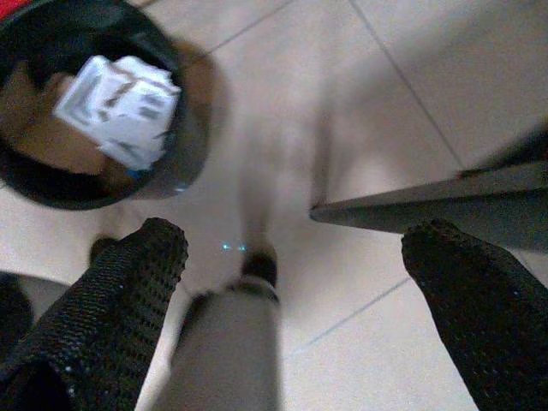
[request] Which is further into the scene, the spot at x=294, y=323 or the spot at x=148, y=277?
[reply] The spot at x=294, y=323.
[request] Which one's further back, the spot at x=154, y=322 or the spot at x=373, y=33?
[reply] The spot at x=373, y=33.
[request] Who's closer to the camera, the spot at x=423, y=262 or the spot at x=202, y=168?
[reply] The spot at x=423, y=262.
[request] What is the distance between the camera and the spot at x=393, y=32?
[reply] About 636mm.
[request] Kindly provide the distance between the spot at x=373, y=33 and the spot at x=393, y=32.
[reply] About 37mm.
[request] Say how far the spot at x=294, y=323 is from the spot at x=154, y=322.
[reply] About 576mm.
